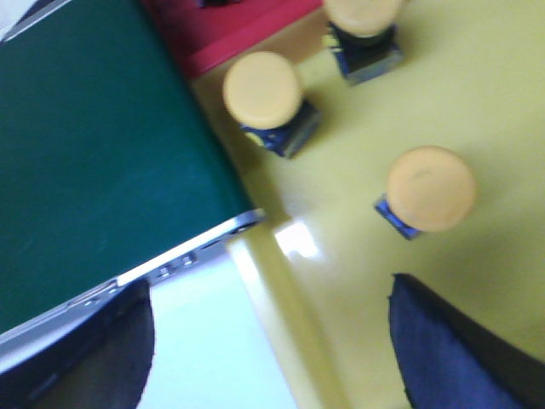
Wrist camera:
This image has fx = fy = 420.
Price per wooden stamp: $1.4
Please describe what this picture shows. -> Three small objects with round, tan tops and dark blue lower parts sit on a yellow surface, next to a dark green panel and a red area, with two dark gripper fingers at the bottom.
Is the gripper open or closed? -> The gripper is open, with a wide gap between its two fingers.
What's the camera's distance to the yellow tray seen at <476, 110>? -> Depth: 26 cm.
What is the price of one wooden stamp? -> One wooden stamp costs $1.4.
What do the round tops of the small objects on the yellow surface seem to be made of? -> They look like light-colored wood.
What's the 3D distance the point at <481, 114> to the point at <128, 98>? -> Looks like 21 cm.
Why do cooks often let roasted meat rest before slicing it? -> Resting helps the meat keep more of its juices when it is cut.
